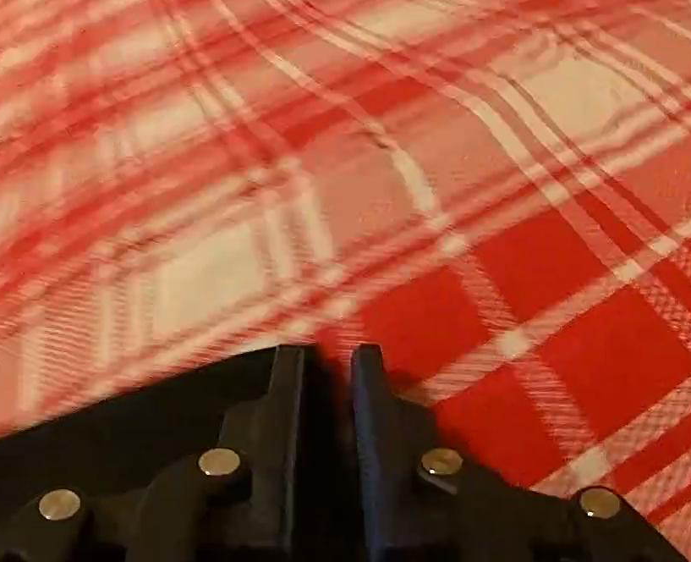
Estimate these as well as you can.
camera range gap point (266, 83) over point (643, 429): 7.7 inches
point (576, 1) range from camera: 10.1 inches
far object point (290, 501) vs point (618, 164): point (618, 164)
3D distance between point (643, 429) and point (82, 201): 11.2 inches
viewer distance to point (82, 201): 10.5 inches
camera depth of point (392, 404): 4.0 inches
